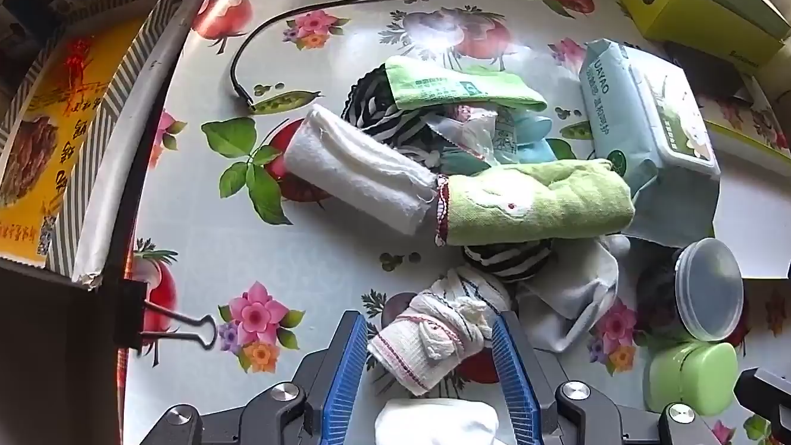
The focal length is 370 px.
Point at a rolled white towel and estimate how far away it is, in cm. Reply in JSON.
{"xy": [358, 169], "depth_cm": 21.7}
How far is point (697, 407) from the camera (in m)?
0.163
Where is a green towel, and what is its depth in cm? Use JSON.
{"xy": [536, 201], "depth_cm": 18.6}
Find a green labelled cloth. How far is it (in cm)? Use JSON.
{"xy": [459, 85], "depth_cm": 22.1}
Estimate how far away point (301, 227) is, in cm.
23.0
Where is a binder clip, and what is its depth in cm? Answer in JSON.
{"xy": [173, 329], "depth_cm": 19.8}
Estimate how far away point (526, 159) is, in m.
0.236
